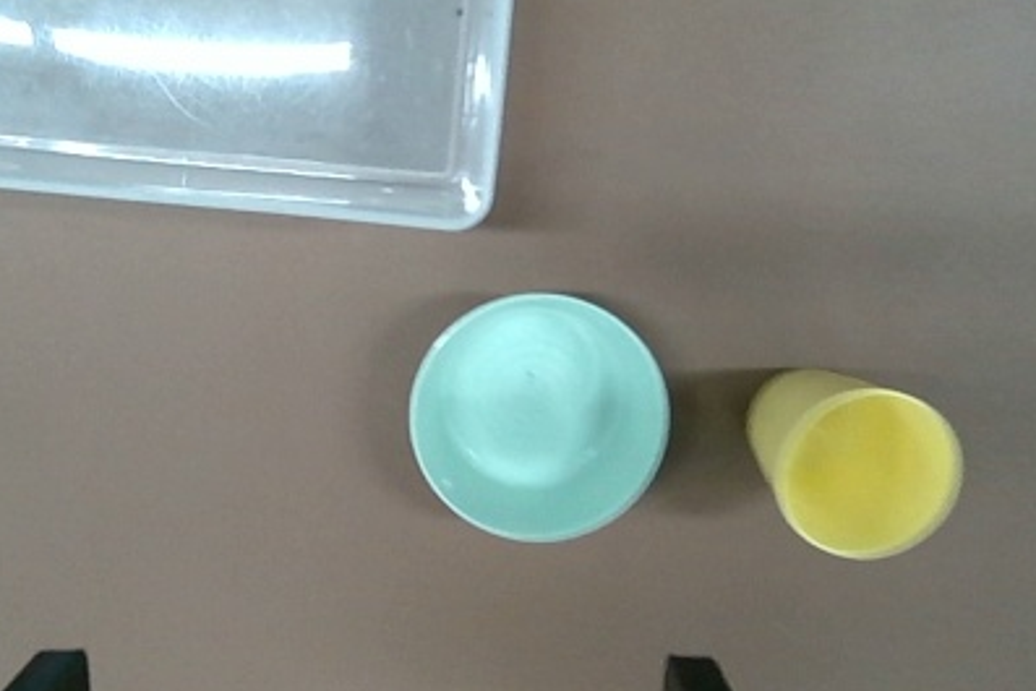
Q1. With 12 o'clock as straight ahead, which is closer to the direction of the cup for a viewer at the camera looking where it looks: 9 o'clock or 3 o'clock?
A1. 3 o'clock

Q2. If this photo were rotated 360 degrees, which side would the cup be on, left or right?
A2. right

